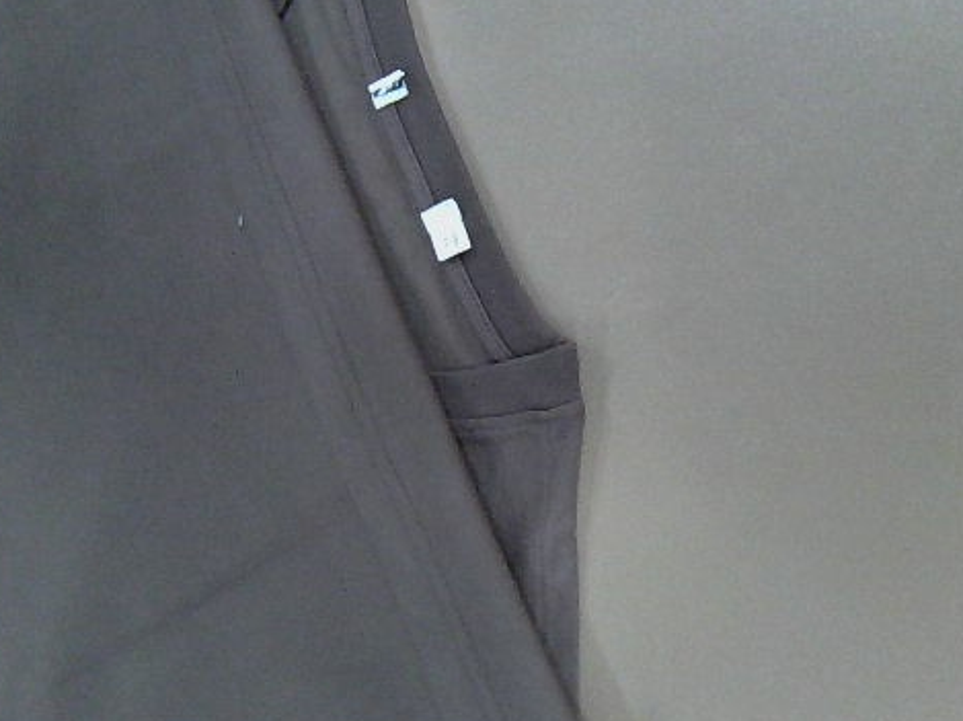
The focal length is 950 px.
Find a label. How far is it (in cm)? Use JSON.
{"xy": [442, 220], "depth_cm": 32.0}
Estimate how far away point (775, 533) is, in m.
0.29
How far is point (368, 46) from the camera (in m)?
0.33
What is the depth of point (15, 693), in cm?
37.6
